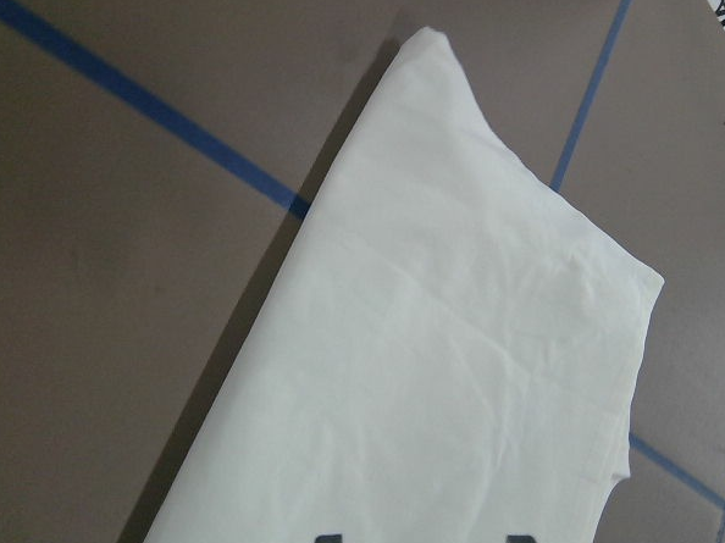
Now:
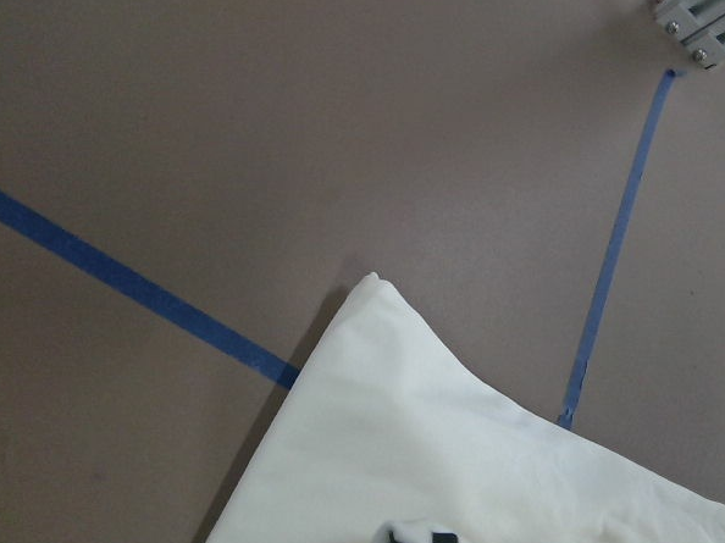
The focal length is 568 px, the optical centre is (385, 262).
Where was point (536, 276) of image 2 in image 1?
[514, 150]
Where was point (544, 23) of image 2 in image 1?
out of view
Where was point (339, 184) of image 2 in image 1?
[356, 47]
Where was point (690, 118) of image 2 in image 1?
[654, 11]
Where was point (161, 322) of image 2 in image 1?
[201, 170]
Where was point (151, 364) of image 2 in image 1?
[194, 209]
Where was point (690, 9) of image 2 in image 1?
out of view
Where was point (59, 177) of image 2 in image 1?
[95, 13]
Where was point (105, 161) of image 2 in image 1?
[139, 0]
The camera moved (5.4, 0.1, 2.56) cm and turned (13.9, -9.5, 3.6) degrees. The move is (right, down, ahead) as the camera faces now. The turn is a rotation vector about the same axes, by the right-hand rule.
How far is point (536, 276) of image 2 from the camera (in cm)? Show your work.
Same point in image 1: (514, 150)
Lens distortion: small
With the camera's turn undone = (514, 150) rotated by (-13.9, 9.5, -3.6) degrees = (611, 276)
Parallax in x = 611 - 536 = 75 px
Pixels from centre = 611 - 385 = 226 px
Depth = (focal length · move right - pixels from centre · move ahead) / parallax = (568 · 5.4 - 226 · 2.56) / 75 = (3067.2 - 578.56) / 75 = 2488.64 / 75 = 33.2 cm
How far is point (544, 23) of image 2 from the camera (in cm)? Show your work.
Same point in image 1: out of view, so can't triangulate
Depth ≈ 38.9 cm
